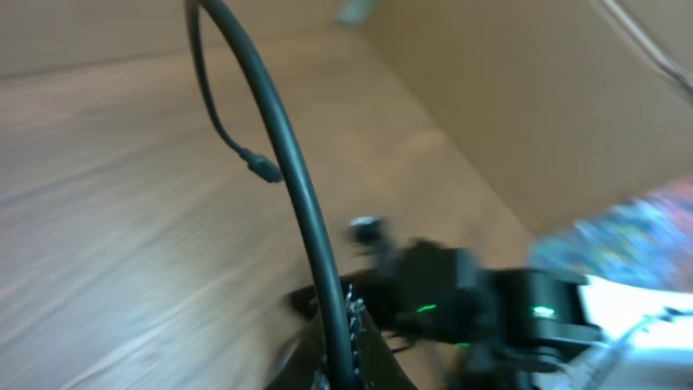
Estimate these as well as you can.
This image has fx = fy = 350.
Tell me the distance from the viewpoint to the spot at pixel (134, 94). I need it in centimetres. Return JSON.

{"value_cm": 54.0}

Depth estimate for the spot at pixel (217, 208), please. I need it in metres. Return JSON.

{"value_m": 0.521}

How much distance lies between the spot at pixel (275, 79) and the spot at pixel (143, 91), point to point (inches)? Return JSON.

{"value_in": 10.1}

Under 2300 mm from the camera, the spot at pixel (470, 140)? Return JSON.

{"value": true}

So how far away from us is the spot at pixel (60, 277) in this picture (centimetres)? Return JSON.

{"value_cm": 38.4}

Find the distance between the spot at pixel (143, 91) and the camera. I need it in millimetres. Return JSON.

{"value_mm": 551}

